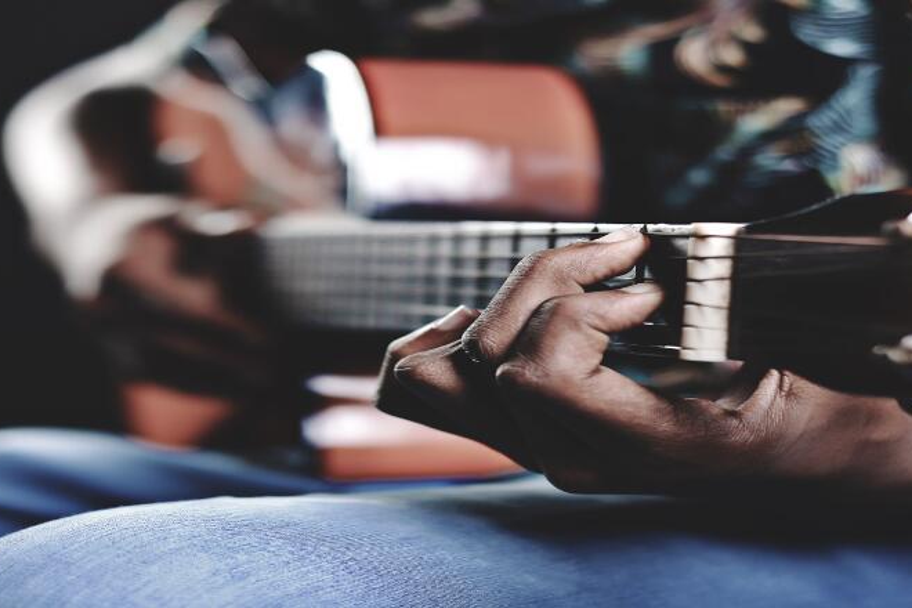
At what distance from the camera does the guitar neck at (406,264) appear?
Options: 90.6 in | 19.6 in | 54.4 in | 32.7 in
19.6 in
